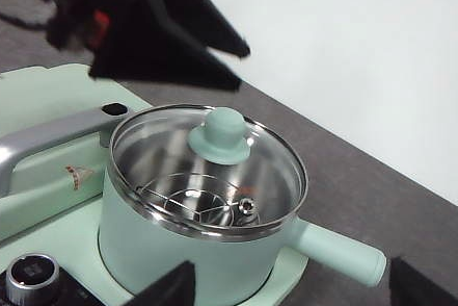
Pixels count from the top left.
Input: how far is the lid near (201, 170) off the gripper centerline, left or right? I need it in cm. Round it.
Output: 8 cm left
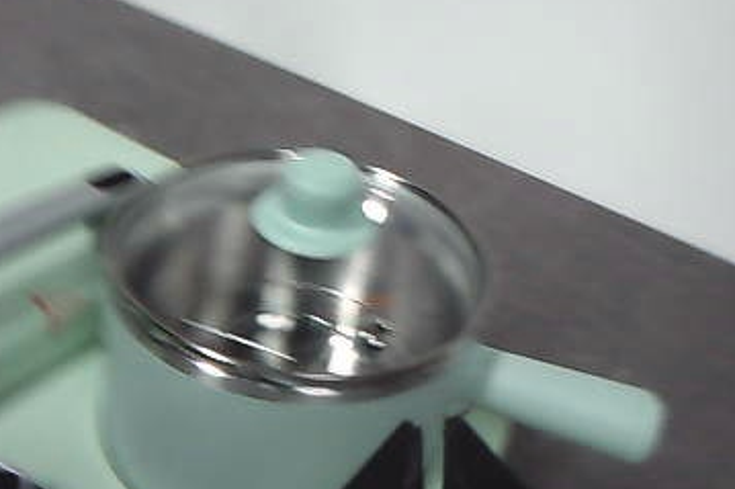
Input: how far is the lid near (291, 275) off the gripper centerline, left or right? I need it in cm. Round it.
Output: 7 cm left
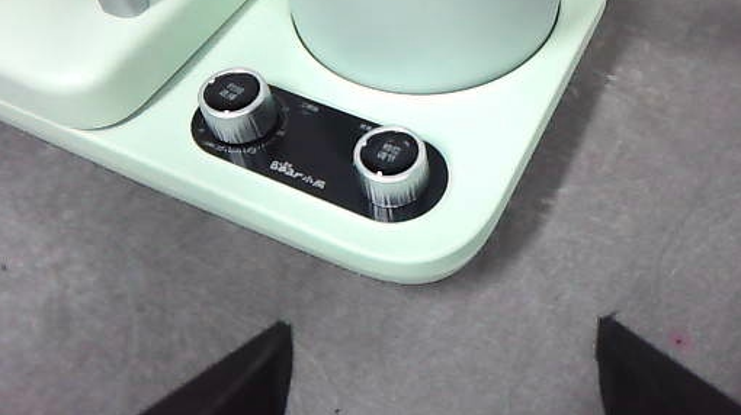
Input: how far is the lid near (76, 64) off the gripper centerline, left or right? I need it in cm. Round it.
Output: 17 cm left
